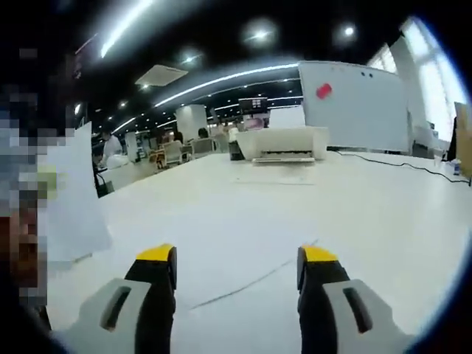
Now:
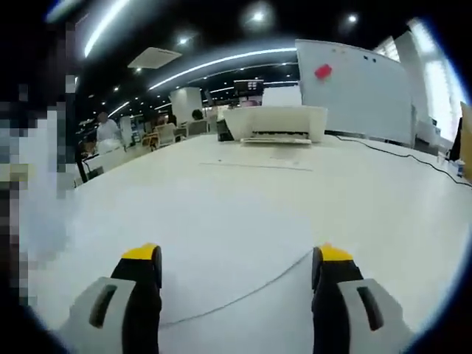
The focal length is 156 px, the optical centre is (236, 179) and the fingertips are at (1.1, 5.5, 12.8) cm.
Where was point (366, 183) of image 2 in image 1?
[363, 192]
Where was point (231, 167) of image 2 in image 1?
[242, 184]
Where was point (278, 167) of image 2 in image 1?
[285, 183]
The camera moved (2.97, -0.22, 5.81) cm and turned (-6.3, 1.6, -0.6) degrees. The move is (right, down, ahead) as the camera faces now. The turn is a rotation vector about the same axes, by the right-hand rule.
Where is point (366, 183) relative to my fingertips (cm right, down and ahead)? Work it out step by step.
Match in image 1: (363, 192)
Lens distortion: too large to triangulate
Depth ≈ 21.3 cm
Right of the camera ≈ 24.1 cm
Down from the camera ≈ 0.7 cm
Offset = (right, down, depth) - fingertips = (24.1, 0.7, 21.3) - (1.1, 5.5, 12.8) = (23.0, -4.8, 8.5) cm
Is that point where the fingertips would close? no
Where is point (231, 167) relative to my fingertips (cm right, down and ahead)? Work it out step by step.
Match in image 1: (242, 184)
Lens distortion: small
Corrected for the turn = (242, 184) rotated by (6.3, -1.6, 0.6) degrees = (238, 167)
Disparity in x = 238 - 231 = 7 px, too small to triangulate
Depth ≈ 35.7 cm
Right of the camera ≈ -1.2 cm
Down from the camera ≈ -2.9 cm
Offset = (right, down, depth) - fingertips = (-1.2, -2.9, 35.7) - (1.1, 5.5, 12.8) = (-2.3, -8.4, 22.9) cm
Is that point where the fingertips would close? no
